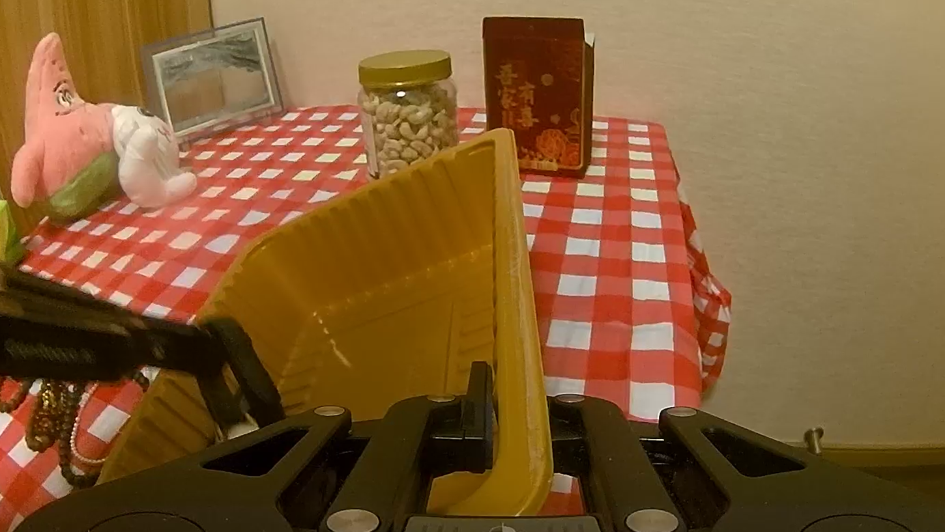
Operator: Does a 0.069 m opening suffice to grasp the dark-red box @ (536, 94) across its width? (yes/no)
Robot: no
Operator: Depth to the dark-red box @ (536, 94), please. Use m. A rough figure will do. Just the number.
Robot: 0.49
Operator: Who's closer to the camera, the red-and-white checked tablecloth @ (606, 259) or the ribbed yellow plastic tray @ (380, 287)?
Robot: ribbed yellow plastic tray
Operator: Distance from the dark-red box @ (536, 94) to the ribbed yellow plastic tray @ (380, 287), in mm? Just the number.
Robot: 263
